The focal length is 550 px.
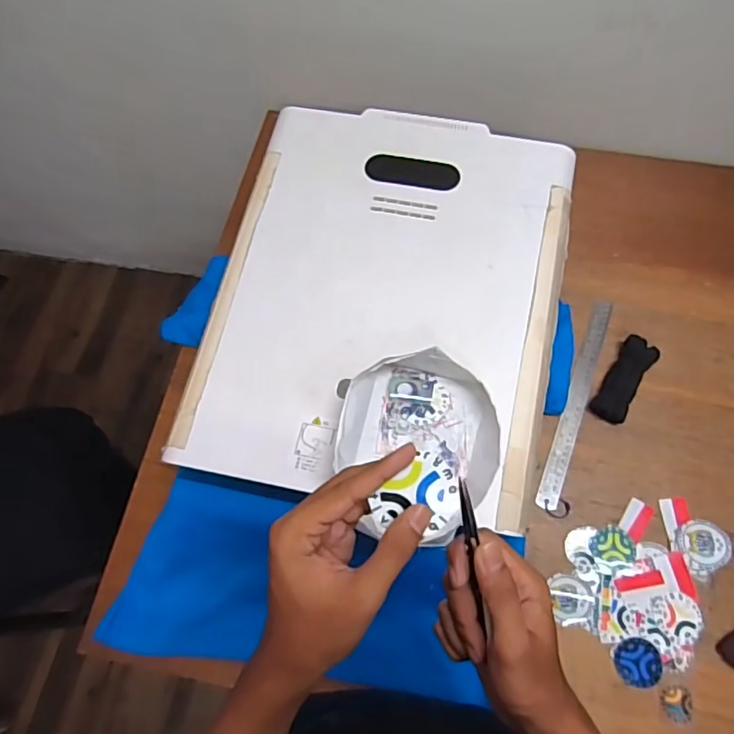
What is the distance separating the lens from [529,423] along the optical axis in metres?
0.59

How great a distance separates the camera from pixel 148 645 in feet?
2.16

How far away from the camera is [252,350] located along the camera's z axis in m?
0.65

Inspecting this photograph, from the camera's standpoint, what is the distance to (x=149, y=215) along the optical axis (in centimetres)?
177.8

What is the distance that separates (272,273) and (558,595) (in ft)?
1.76

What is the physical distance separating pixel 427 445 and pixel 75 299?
1680 mm

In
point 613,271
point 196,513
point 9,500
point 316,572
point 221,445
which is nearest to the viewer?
point 316,572

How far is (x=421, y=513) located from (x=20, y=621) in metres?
1.10

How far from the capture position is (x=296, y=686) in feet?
1.04

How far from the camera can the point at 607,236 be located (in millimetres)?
852

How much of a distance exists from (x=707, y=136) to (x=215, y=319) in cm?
83.8

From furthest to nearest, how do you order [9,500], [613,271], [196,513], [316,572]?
[9,500] > [613,271] > [196,513] > [316,572]

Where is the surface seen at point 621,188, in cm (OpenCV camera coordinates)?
(41.6, -29.1, 88.1)

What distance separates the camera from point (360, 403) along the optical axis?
1.896ft

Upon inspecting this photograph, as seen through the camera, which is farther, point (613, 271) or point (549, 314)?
point (613, 271)

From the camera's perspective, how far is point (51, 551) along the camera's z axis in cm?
110.0

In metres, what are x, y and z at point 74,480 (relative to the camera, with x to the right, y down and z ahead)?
(-0.592, 0.232, 1.131)

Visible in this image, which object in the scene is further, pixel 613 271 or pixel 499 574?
pixel 613 271

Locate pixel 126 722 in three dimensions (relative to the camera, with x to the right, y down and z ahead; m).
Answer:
(-0.592, 0.877, 1.355)

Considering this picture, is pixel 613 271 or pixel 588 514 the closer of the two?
pixel 588 514

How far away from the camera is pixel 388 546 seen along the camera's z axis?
1.063ft

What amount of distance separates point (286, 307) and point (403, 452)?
14.49 inches

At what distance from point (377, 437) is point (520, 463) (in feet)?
0.51
